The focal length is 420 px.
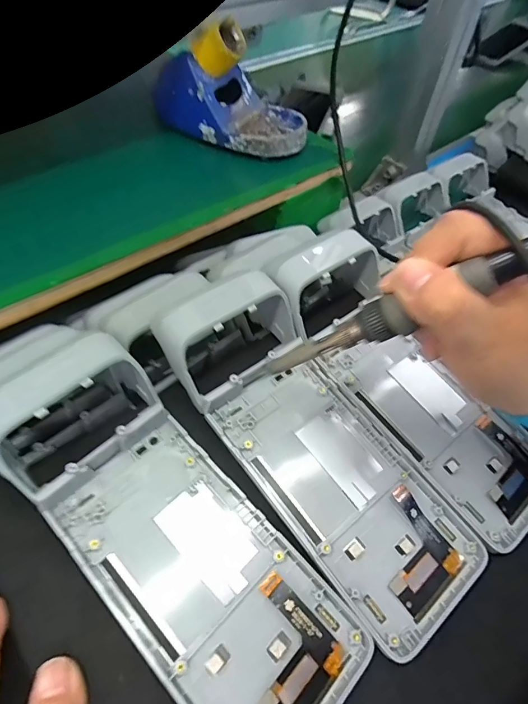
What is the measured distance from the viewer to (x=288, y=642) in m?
0.194

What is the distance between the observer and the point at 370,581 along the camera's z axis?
0.215 metres

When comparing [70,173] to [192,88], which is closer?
[192,88]

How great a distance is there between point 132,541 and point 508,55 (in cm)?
143.8

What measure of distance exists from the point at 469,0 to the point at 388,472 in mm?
463

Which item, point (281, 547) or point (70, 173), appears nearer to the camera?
point (281, 547)

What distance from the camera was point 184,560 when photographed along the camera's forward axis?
0.211 meters

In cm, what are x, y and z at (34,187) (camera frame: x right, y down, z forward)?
(-24.9, -17.8, 45.0)

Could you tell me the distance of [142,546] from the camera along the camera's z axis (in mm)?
211

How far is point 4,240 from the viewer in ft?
1.410

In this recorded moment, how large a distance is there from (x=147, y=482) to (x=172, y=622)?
6.7cm

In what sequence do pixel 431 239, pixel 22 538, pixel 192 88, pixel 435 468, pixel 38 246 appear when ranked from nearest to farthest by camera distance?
1. pixel 431 239
2. pixel 22 538
3. pixel 435 468
4. pixel 192 88
5. pixel 38 246

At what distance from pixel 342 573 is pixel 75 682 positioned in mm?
130

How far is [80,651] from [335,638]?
11.9 cm

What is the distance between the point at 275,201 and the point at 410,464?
252 mm

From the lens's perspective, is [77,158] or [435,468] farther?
[77,158]

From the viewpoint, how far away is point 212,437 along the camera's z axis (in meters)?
0.245

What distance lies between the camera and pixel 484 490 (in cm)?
24.8

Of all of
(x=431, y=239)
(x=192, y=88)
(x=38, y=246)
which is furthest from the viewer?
(x=38, y=246)

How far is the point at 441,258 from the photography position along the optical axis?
0.560 feet

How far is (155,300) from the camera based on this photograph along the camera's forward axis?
0.281 meters

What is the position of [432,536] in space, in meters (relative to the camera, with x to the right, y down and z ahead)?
(0.093, 0.102, 0.229)

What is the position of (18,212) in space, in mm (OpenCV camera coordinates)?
(-261, -148, 441)
